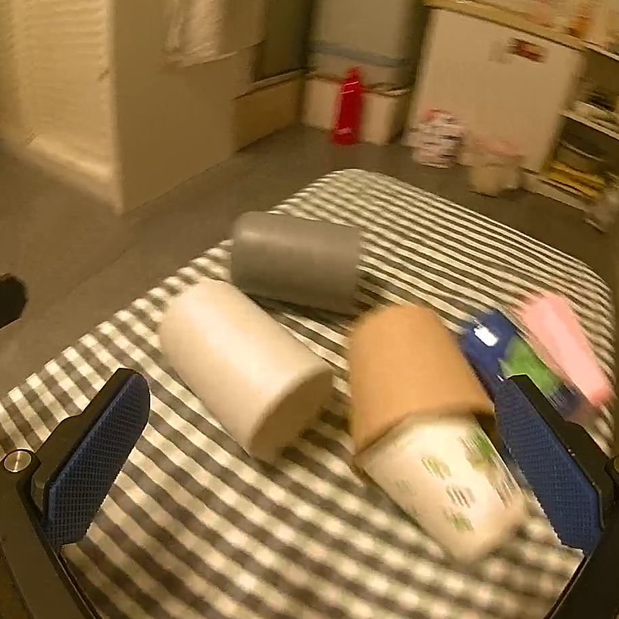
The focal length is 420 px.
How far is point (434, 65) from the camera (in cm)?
182.6
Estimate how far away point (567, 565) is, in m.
0.173
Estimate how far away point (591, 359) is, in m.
0.254
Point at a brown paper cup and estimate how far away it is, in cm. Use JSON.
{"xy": [409, 368], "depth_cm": 21.0}
